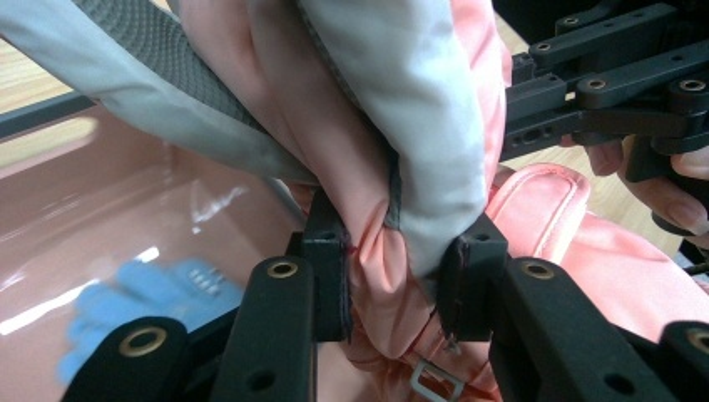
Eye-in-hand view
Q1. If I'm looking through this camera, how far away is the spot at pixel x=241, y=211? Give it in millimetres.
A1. 269 millimetres.

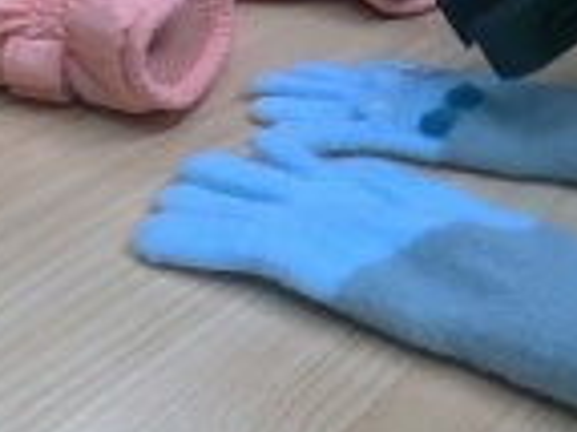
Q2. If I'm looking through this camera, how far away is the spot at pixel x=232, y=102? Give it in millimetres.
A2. 327 millimetres.

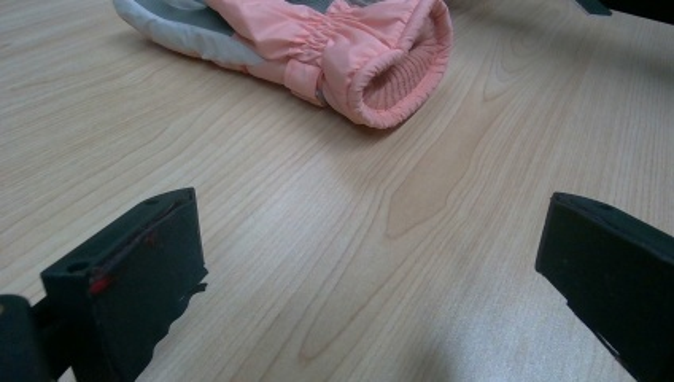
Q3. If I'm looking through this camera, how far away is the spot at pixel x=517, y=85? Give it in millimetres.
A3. 234 millimetres.

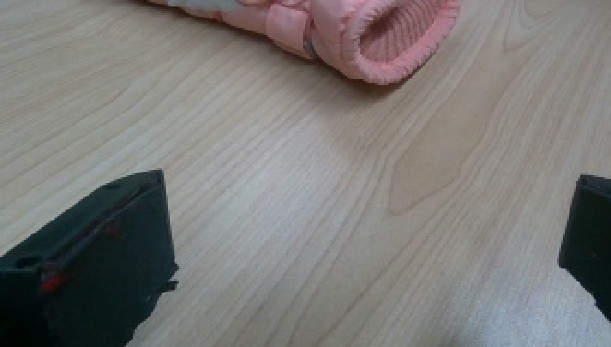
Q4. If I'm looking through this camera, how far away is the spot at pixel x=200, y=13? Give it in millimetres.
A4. 216 millimetres.

